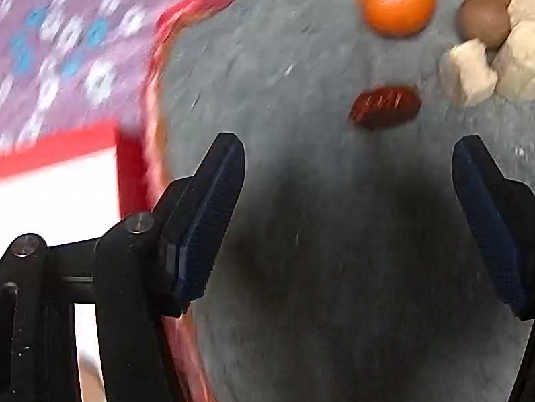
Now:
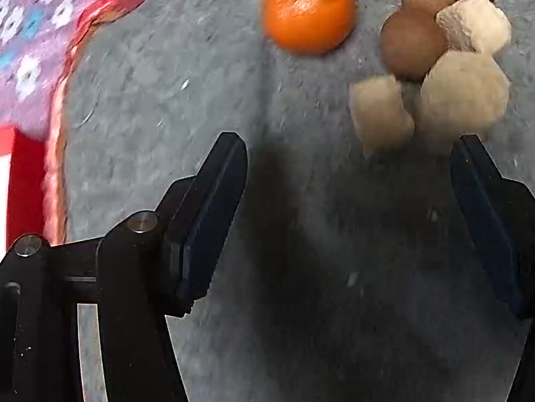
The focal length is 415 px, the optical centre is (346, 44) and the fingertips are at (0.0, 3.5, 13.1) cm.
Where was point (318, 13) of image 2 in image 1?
out of view
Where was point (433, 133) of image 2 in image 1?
[515, 87]
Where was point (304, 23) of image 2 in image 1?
[403, 7]
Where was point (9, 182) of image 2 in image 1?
[117, 174]
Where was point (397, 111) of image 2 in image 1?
[489, 70]
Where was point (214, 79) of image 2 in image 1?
[321, 60]
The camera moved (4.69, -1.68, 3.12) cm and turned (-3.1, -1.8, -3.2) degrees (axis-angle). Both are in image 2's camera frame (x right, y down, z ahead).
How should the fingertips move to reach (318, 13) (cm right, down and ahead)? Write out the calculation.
In image 1: out of view, so can't triangulate
Estimated depth ≈ 14.7 cm
Right of the camera = (x - centre x) × depth / focal length = (318 - 346) × 14.7 / 415 = -1.0 cm
Down from the camera = (y - centre y) × depth / focal length = (13 - 44) × 14.7 / 415 = -1.1 cm
Offset = (right, down, depth) - fingertips = (-1.0, -1.1, 14.7) - (0.0, 3.5, 13.1) = (-1.0, -4.6, 1.6) cm
If I closed now, would that point be between the fingertips? no
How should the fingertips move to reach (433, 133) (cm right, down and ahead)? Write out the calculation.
In image 1: (515, 87)
Lens distortion: too large to triangulate
Estimated depth ≈ 13.1 cm
Right of the camera = (x - centre x) × depth / focal length = (433 - 346) × 13.1 / 415 = 2.7 cm
Down from the camera = (y - centre y) × depth / focal length = (133 - 44) × 13.1 / 415 = 2.8 cm
Offset = (right, down, depth) - fingertips = (2.7, 2.8, 13.1) - (0.0, 3.5, 13.1) = (2.7, -0.7, 0.0) cm
If I closed now, would that point be between the fingertips? maybe
